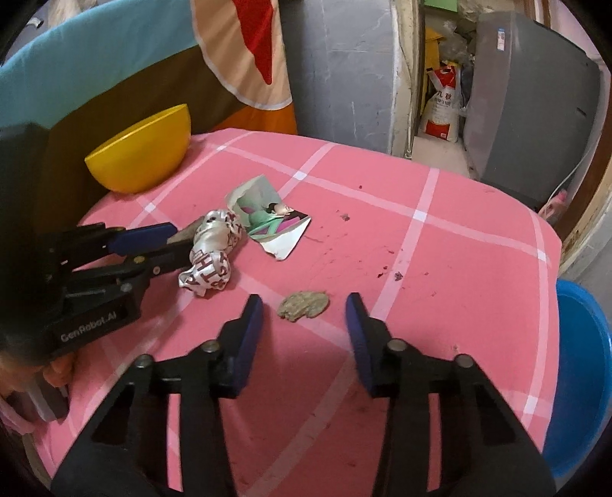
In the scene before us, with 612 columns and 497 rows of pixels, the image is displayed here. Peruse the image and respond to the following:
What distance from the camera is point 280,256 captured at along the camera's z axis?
0.479 feet

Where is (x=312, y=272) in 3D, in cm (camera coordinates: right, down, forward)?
(0.7, 1.7, 13.7)

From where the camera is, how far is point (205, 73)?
26.8cm

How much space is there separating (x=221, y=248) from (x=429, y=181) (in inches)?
6.72

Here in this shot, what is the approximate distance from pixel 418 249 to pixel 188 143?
0.25 metres

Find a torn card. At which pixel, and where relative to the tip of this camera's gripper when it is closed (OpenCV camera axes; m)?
[277, 233], offset (-0.017, -0.043, 0.028)

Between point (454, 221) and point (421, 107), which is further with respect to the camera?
point (421, 107)

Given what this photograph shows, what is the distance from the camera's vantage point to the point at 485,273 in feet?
0.36

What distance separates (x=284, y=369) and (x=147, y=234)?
0.13 meters

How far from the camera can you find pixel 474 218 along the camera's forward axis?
140mm

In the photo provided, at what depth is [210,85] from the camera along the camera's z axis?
0.948 ft

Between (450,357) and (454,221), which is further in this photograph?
(454,221)

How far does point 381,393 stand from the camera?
64 millimetres

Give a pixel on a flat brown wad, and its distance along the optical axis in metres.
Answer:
(304, 304), 0.122 metres

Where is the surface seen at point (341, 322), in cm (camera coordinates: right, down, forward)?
(2.1, 4.1, 11.5)

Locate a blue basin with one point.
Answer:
(581, 363)

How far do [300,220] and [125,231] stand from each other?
13.1cm

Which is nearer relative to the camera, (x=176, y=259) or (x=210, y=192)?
(x=176, y=259)

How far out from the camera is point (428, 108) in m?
1.07

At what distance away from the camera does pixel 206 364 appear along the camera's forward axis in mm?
64
